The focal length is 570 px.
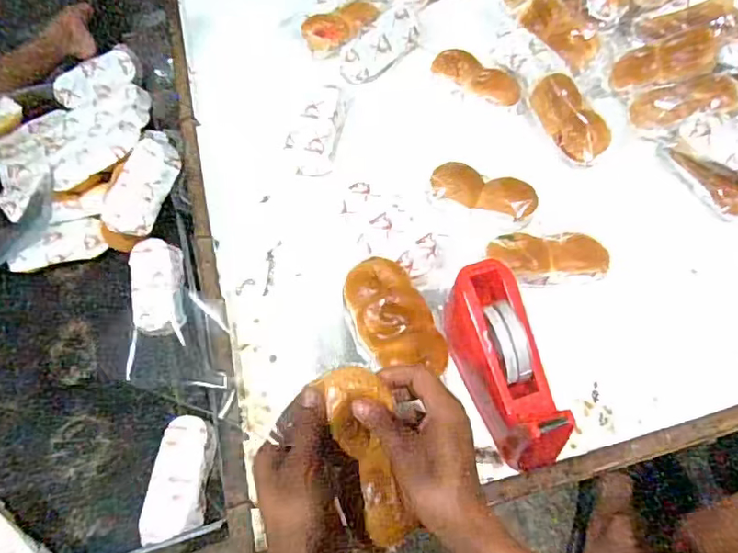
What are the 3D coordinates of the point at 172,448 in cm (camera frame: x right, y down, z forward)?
(-23.2, 20.4, 69.0)

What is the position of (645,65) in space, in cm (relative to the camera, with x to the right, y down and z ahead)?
(40.3, -30.7, 79.9)

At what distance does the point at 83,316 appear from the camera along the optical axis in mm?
861

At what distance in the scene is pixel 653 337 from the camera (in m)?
0.676

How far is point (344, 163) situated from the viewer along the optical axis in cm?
81.5

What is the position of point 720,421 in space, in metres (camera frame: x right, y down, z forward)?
(0.393, 0.162, 0.609)

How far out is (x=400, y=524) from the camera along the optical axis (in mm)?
426

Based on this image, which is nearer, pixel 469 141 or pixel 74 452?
pixel 74 452

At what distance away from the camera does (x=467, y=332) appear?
0.595 metres

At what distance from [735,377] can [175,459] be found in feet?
2.163

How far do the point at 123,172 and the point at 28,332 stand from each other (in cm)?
26.4

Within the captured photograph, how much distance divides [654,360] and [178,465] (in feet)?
1.884

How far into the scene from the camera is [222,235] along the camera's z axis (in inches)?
29.38

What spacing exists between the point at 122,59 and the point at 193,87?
0.572ft

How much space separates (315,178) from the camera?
0.796m

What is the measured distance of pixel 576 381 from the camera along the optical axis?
2.098 ft

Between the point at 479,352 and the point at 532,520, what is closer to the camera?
the point at 479,352

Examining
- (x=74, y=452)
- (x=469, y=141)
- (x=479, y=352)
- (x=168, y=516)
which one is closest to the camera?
(x=479, y=352)

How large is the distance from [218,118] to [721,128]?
0.688m

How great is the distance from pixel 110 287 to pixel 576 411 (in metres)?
0.688

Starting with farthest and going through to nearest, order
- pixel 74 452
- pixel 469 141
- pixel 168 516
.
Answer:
pixel 469 141, pixel 74 452, pixel 168 516

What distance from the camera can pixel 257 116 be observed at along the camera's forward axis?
0.842 meters

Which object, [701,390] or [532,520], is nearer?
[701,390]
